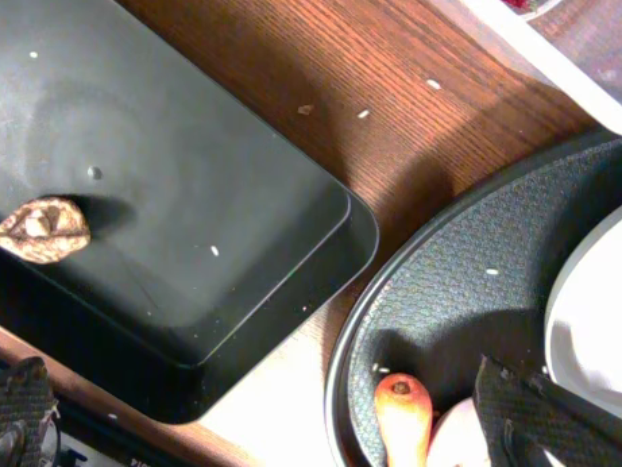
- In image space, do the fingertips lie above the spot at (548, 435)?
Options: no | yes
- yes
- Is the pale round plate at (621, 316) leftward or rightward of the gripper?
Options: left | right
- right
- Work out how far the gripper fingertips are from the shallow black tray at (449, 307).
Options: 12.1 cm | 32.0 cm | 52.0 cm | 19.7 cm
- 19.7 cm
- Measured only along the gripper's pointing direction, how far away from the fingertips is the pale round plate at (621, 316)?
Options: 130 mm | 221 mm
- 130 mm
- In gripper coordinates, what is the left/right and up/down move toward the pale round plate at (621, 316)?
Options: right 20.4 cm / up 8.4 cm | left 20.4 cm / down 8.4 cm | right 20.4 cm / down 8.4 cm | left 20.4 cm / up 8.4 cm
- right 20.4 cm / down 8.4 cm
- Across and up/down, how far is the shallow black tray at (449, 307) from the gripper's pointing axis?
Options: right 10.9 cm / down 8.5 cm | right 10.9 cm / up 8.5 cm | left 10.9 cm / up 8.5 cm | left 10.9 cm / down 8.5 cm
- right 10.9 cm / down 8.5 cm
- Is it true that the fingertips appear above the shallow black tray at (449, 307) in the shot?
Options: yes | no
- no
